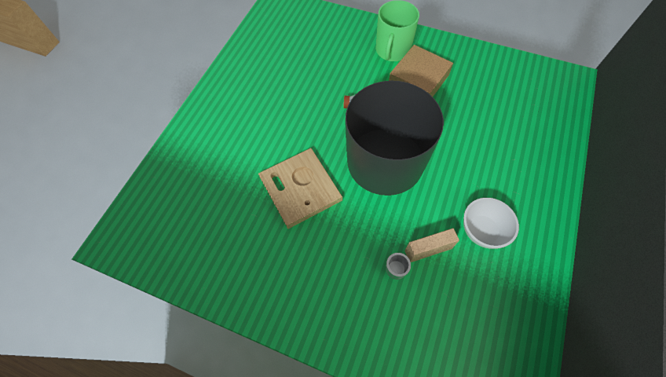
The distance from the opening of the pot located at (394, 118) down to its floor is 15.6cm.
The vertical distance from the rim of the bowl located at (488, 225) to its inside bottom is 4.3cm.
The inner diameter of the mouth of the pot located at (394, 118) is 18.1cm.
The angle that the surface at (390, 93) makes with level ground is 89°.
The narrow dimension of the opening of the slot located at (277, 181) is 1.7cm.
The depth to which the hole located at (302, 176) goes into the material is 1.3cm.
